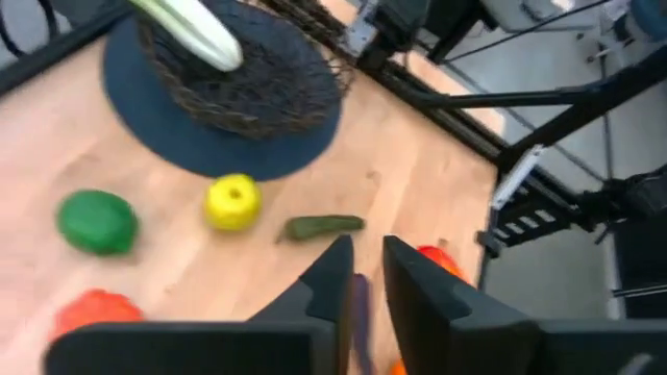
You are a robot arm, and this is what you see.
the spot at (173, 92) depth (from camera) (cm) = 43
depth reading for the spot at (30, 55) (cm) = 43
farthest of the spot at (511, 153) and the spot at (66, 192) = spot at (511, 153)
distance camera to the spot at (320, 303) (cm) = 6
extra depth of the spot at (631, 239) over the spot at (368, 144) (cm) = 156
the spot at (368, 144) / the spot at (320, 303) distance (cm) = 57
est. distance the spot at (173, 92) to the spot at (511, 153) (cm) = 66
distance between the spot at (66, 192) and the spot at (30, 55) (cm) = 19
